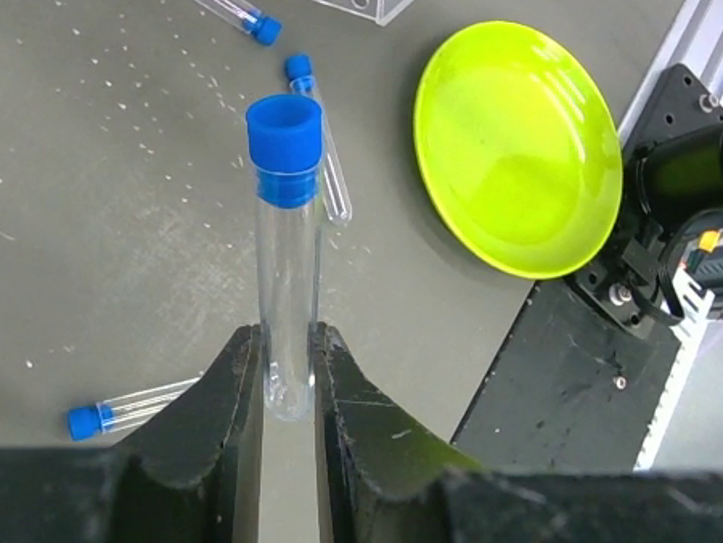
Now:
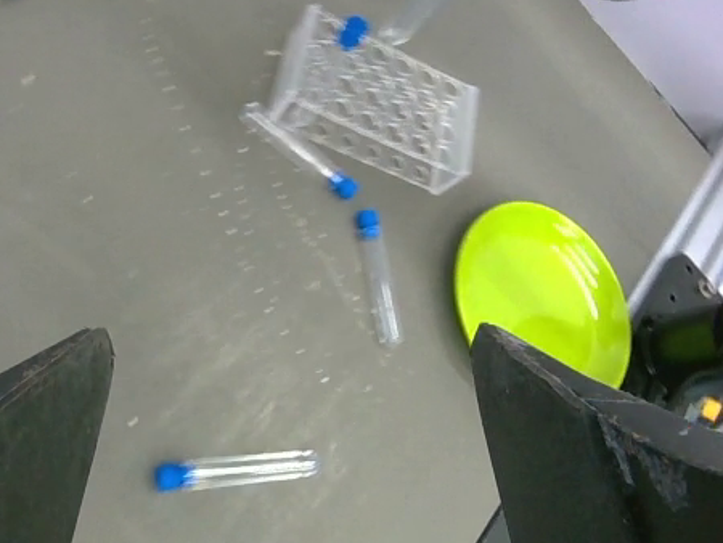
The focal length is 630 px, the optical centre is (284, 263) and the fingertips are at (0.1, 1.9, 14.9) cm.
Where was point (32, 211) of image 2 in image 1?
out of view
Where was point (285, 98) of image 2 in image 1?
out of view
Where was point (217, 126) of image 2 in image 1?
out of view
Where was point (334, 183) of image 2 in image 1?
[251, 25]
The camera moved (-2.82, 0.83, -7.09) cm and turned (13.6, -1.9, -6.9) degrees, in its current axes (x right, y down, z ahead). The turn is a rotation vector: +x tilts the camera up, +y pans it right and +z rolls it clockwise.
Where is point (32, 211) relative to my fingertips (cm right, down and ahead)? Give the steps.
In image 1: out of view, so can't triangulate
Estimated depth ≈ 33.0 cm
Right of the camera = (x − centre x) × depth ÷ focal length = (32 − 284) × 33.0 ÷ 630 = -13.2 cm
Down from the camera = (y − centre y) × depth ÷ focal length = (211 − 263) × 33.0 ÷ 630 = -2.7 cm
Offset = (right, down, depth) − fingertips = (-13.2, -2.7, 33.0) − (0.1, 1.9, 14.9) = (-13.3, -4.6, 18.1) cm
Would the fingertips close on that exact spot? no
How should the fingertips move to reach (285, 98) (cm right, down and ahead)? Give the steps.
In image 1: out of view, so can't triangulate
Estimated depth ≈ 38.5 cm
Right of the camera = (x − centre x) × depth ÷ focal length = (285 − 284) × 38.5 ÷ 630 = 0.1 cm
Down from the camera = (y − centre y) × depth ÷ focal length = (98 − 263) × 38.5 ÷ 630 = -10.1 cm
Offset = (right, down, depth) − fingertips = (0.1, -10.1, 38.5) − (0.1, 1.9, 14.9) = (0.0, -12.0, 23.6) cm
Would the fingertips close on that exact spot? no
